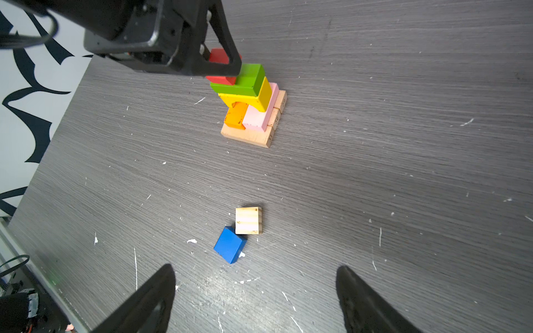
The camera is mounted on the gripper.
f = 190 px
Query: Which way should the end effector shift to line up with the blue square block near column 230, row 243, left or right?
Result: Confirmed: left.
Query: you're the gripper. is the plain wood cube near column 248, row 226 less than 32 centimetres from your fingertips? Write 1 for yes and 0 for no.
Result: 1
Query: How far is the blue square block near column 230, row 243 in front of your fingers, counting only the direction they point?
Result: Close to 10.0 centimetres.
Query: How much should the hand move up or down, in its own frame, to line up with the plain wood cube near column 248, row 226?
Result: The gripper's vertical error to the plain wood cube near column 248, row 226, expressed in its own frame, is 7.0 centimetres down.
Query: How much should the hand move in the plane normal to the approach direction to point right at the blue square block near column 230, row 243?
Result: The gripper should go 2.7 centimetres left and 8.8 centimetres down.
